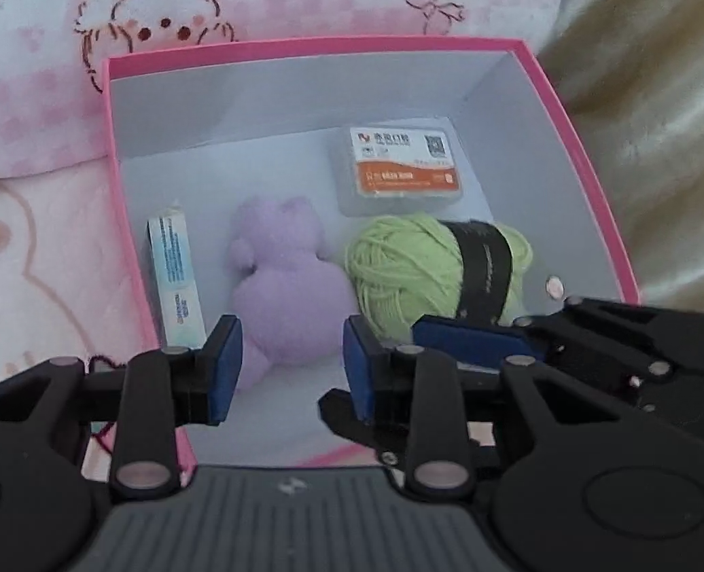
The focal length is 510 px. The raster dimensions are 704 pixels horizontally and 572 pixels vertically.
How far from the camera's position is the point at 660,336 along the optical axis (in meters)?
0.162

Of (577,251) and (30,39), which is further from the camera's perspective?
(577,251)

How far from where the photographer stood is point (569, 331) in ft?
0.587

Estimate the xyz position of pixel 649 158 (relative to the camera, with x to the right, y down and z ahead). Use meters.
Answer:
(0.397, -0.149, 0.571)

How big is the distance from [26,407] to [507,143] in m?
0.360

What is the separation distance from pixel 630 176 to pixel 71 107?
2.117 feet

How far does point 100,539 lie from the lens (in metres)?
0.049

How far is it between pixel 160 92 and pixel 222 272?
115mm

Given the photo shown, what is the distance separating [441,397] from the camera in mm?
90

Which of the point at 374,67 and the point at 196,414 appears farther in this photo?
the point at 374,67

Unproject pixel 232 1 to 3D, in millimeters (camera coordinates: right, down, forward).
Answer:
(-68, -169, 262)

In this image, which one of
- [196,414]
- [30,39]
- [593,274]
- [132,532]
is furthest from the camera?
[593,274]

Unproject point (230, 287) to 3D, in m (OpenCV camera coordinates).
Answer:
(-0.074, 0.002, 0.302)

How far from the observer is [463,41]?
297mm

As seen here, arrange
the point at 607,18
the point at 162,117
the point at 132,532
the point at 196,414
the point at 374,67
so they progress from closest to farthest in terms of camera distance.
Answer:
the point at 132,532 < the point at 196,414 < the point at 162,117 < the point at 374,67 < the point at 607,18

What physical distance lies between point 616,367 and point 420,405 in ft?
0.344

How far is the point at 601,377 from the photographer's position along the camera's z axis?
16.3 cm

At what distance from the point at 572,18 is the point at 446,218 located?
0.470m

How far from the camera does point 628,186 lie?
1.980ft

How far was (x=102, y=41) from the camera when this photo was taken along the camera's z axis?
0.229m

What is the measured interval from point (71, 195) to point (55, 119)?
0.050 meters

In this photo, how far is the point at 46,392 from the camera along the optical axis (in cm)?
7.7

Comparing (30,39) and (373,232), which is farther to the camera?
(373,232)
